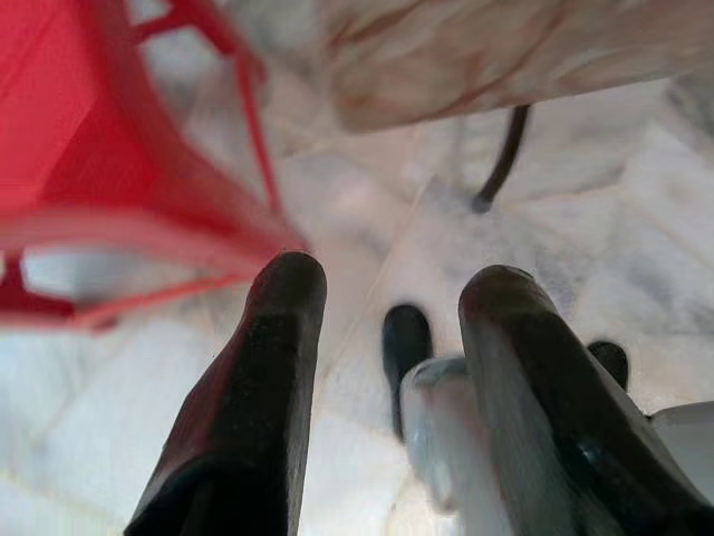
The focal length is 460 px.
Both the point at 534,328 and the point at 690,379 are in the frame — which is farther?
the point at 690,379

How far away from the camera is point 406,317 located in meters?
0.64

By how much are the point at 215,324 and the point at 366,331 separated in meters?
0.22

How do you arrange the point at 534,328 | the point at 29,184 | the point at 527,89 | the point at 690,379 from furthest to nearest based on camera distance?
the point at 690,379 > the point at 527,89 > the point at 29,184 > the point at 534,328

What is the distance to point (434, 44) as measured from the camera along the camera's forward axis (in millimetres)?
278

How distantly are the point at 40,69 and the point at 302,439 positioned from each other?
0.799 ft

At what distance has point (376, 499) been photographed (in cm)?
64.0

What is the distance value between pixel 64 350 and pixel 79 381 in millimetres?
52

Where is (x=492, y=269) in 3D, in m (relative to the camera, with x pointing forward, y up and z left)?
(0.103, -0.001, -0.030)

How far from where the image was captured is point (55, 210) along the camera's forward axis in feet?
0.72

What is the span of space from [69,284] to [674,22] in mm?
761

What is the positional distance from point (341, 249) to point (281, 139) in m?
0.19

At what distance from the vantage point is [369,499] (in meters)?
0.64

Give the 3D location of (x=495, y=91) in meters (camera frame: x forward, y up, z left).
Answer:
(0.365, 0.143, -0.108)

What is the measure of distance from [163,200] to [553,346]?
0.881 feet

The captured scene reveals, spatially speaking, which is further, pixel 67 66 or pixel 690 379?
pixel 690 379

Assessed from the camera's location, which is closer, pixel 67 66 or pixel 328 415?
pixel 67 66

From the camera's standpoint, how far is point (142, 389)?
0.65m

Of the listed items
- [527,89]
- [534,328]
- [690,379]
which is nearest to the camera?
[534,328]

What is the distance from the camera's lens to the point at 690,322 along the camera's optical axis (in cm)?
65.1

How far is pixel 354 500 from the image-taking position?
64.1 centimetres

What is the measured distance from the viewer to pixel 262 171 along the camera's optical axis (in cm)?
55.6

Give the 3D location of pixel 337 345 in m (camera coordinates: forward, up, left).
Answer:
(0.655, -0.114, 0.036)
